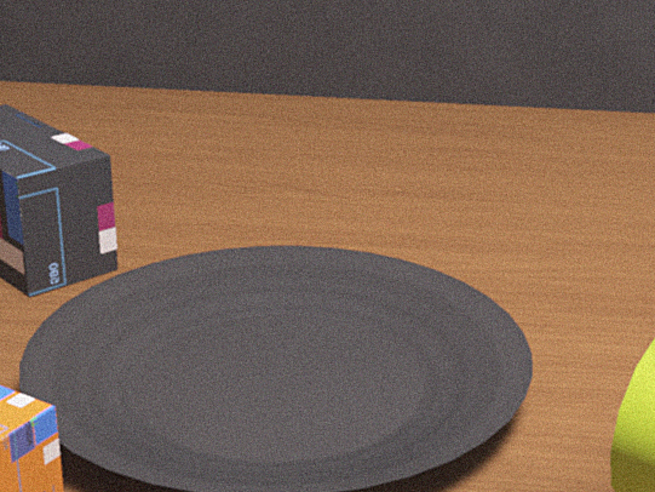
Operator: How far away from the viewer does the plate at 277,370 sit?
Robot: Looks like 65.4 cm.
Operator: How far away from the viewer does the box at 21,198 sit?
Robot: Looks like 71.4 cm.
Operator: How far away from the viewer does the spot at pixel 591,343 sit?
Robot: Looks like 69.0 cm.
Operator: How far away from the viewer does the spot at pixel 92,408 sit?
Robot: Looks like 60.4 cm.
Operator: How far away from the viewer does the spot at pixel 486,482 sit?
Robot: Looks like 56.7 cm.
Operator: How far away from the viewer does the spot at pixel 46,116 sit?
Robot: Looks like 105.2 cm.
Operator: The spot at pixel 165,438 or the spot at pixel 303,332, which one's closer?
Robot: That would be the spot at pixel 165,438.
Operator: distance camera the spot at pixel 605,378
Robot: 65.4 cm, roughly.
